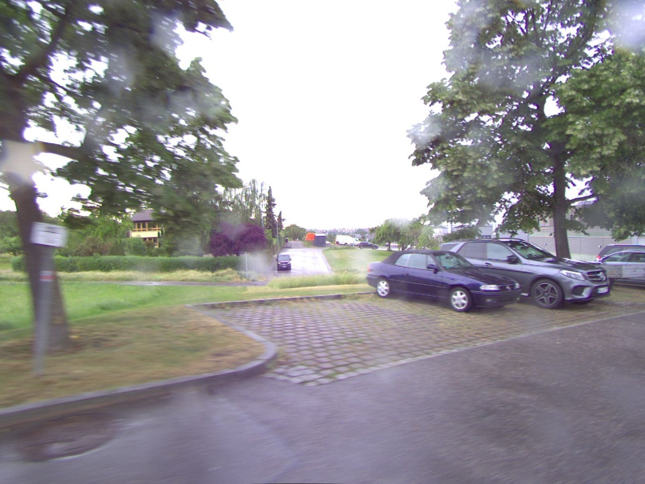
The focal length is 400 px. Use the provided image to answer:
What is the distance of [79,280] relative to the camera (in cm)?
3363

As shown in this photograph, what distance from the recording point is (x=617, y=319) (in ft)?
28.5

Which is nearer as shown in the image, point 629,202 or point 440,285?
point 440,285

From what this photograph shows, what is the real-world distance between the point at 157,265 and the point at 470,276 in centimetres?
4191

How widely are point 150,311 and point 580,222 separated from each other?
1252 centimetres

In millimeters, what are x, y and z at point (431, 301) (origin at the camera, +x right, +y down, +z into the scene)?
(2836, 1510, 10551)

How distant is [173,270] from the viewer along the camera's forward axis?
1759 inches

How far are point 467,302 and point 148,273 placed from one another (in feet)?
131

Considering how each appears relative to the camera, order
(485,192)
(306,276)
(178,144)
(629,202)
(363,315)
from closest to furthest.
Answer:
(178,144) < (363,315) < (485,192) < (629,202) < (306,276)

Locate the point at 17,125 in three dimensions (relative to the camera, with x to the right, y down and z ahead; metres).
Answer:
(-3.80, -1.39, 4.75)

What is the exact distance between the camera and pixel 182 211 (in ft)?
21.9

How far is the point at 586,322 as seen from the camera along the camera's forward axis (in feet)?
27.0

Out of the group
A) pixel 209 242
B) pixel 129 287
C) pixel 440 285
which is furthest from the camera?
pixel 209 242

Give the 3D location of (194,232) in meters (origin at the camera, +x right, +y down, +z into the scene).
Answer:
(-2.39, -0.18, 7.27)

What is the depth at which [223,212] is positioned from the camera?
174 feet

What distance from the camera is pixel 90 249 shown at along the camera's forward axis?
45694 mm

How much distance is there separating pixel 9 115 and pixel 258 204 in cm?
5127

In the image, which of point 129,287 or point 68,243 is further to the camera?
point 68,243

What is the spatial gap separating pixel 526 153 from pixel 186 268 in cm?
3958

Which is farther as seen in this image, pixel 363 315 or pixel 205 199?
pixel 205 199

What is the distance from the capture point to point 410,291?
10.7m

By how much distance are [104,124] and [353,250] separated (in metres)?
71.9

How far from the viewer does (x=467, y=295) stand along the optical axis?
30.4ft
